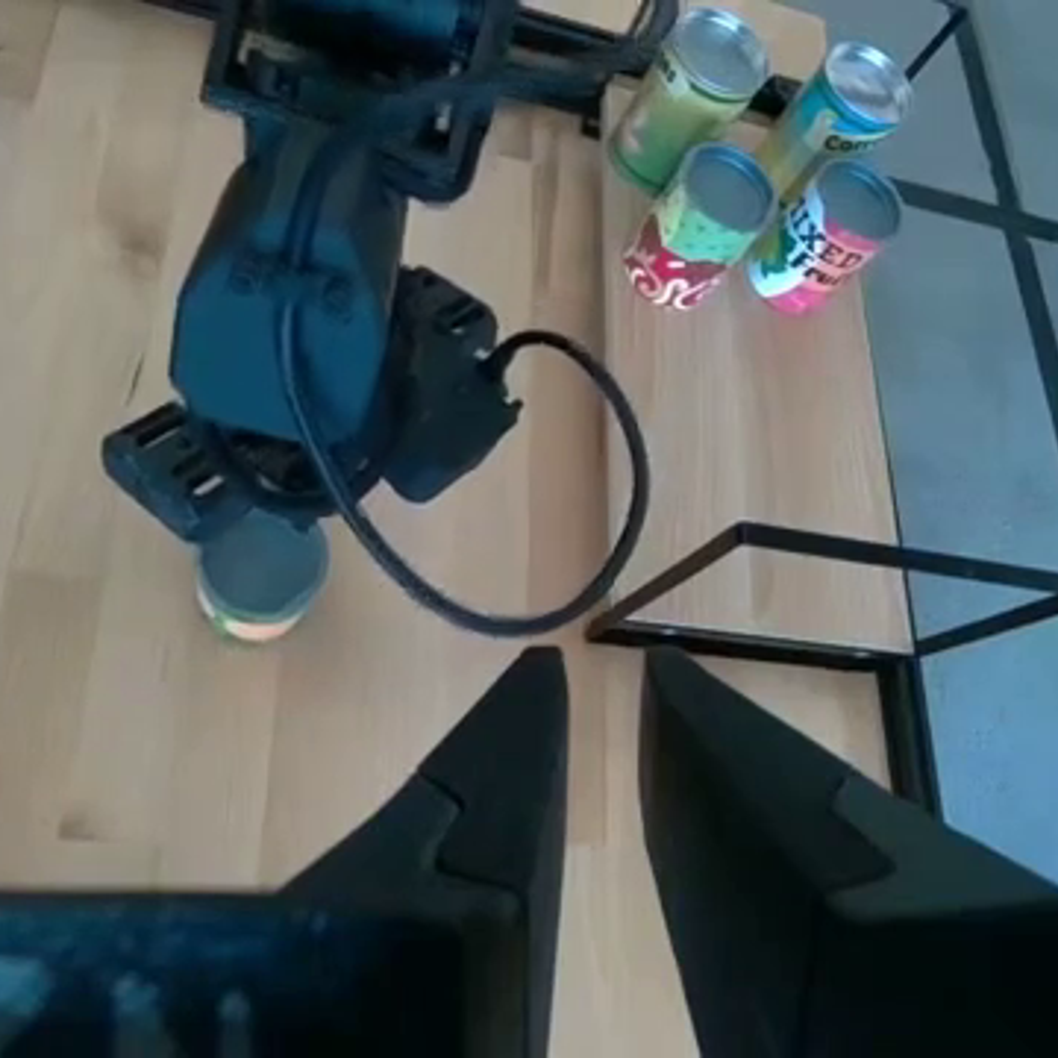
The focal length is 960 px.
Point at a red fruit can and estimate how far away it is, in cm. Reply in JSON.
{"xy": [703, 224], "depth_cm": 55.9}
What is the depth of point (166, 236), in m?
0.588
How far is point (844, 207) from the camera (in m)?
0.596
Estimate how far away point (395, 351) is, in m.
0.373
